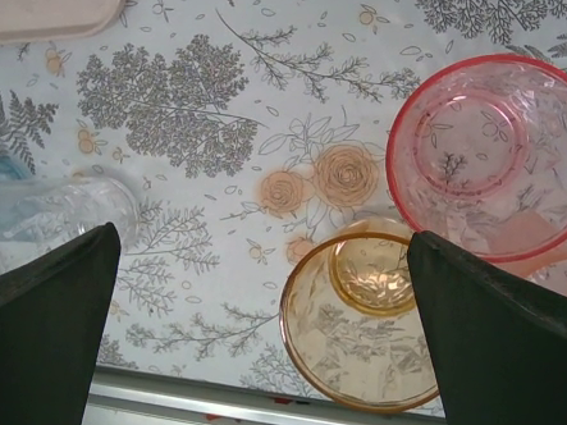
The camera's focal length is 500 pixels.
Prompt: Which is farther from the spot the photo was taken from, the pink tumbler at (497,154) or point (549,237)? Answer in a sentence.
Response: The pink tumbler at (497,154) sits farther back.

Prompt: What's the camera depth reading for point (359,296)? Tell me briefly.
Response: 12.5 inches or so.

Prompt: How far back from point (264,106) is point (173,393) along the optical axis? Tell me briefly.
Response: Roughly 2.4 inches farther from the camera.

